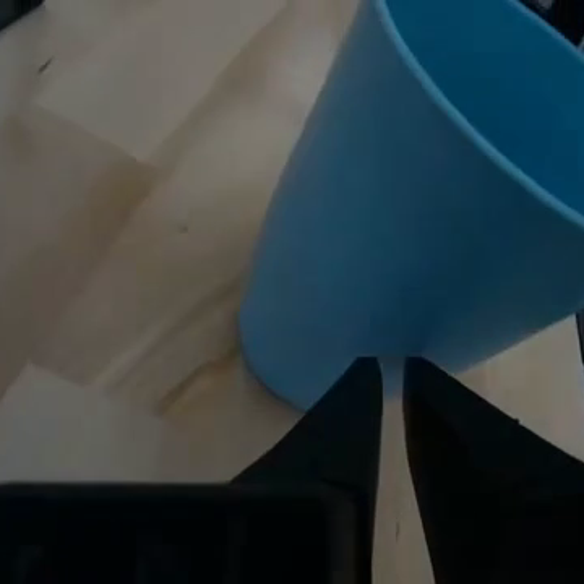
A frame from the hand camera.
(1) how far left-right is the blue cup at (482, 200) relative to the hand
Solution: 11 mm to the right.
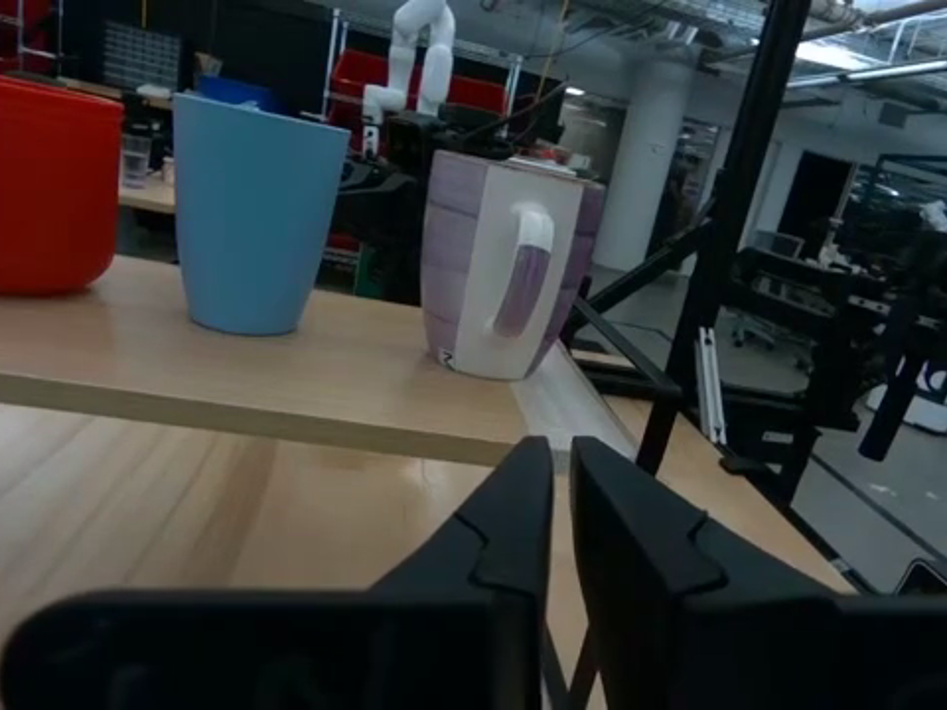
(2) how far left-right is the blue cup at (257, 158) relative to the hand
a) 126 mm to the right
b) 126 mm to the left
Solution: b
